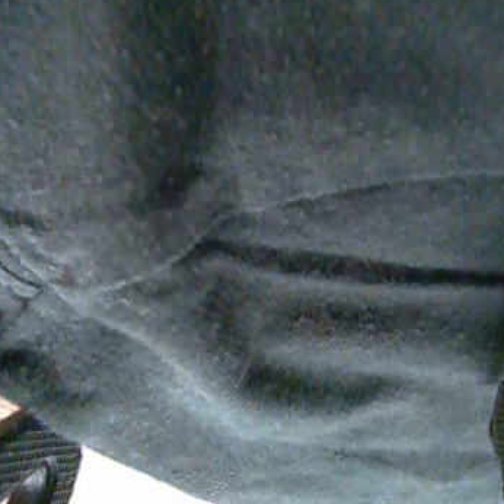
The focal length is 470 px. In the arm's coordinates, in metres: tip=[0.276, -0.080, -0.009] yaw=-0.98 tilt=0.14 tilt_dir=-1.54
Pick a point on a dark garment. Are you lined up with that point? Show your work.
Dark garment: pixel (248, 210)
Where the gripper would land: (286, 410)
Gap right in the image ~ -0.006 m
Gap up in the image ~ 0.044 m
Image right, in the arm's axes = (cos(yaw), sin(yaw)) = (cos(-0.98), sin(-0.98)) = (0.557, -0.830)
Image up, in the arm's axes = (-sin(yaw), cos(yaw)) = (0.830, 0.557)
Move = gap right * image right + gap up * image up = -0.006 * (0.557, -0.830) + 0.044 * (0.830, 0.557) = (0.033, 0.029) m
Target = tip + move = (0.276, -0.080) + (0.033, 0.029) = (0.309, -0.051) m
Length of the move = sqrt(0.033**2 + 0.029**2) = 0.044 m
Lined up (within 0.02 m)? 0.044 >= 0.02, so no
